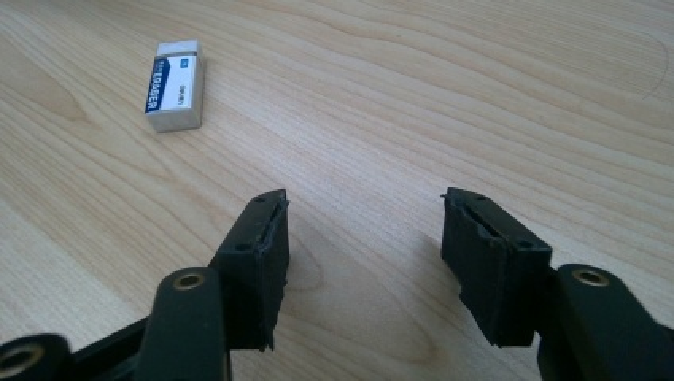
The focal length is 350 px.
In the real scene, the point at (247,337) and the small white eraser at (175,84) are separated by 10.7 centimetres, point to point.
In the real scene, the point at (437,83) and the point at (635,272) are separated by 9.7 centimetres, point to point.
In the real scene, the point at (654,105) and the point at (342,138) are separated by 13.1 centimetres, point to point.
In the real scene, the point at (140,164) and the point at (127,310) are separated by 5.4 centimetres, point to point.
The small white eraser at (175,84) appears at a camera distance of 13.4 centimetres.
